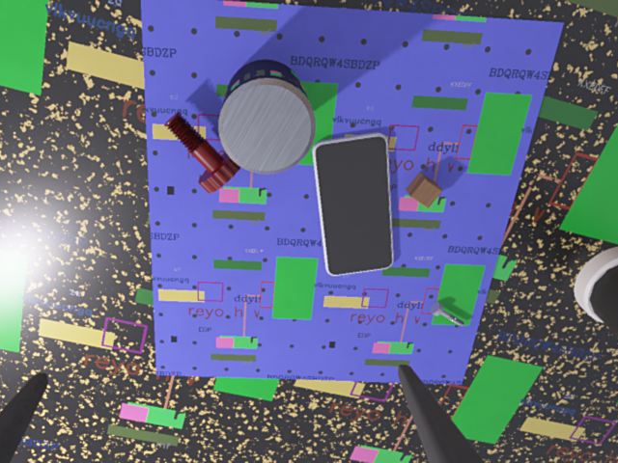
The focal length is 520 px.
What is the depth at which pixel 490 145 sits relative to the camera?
53.1cm

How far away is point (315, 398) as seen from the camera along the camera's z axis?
659 millimetres

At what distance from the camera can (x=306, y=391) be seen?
0.65 metres

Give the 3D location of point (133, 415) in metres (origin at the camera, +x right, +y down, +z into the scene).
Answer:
(-0.222, 0.233, 0.647)

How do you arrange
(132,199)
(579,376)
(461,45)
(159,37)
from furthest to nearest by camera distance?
(579,376) → (132,199) → (461,45) → (159,37)

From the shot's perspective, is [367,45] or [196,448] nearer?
[367,45]

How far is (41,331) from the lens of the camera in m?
0.58

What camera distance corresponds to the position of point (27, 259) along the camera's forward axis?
541mm

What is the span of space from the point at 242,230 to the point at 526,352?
1.242ft

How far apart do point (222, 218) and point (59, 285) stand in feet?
0.66

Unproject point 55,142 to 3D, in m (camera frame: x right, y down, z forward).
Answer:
(-0.246, -0.087, 0.490)

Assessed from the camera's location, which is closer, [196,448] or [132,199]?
[132,199]

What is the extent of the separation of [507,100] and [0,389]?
65.5 cm

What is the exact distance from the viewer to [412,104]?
19.93 inches

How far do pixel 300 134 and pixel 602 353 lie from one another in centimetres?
50.1

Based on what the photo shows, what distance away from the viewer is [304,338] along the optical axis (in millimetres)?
614

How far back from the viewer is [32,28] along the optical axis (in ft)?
1.46

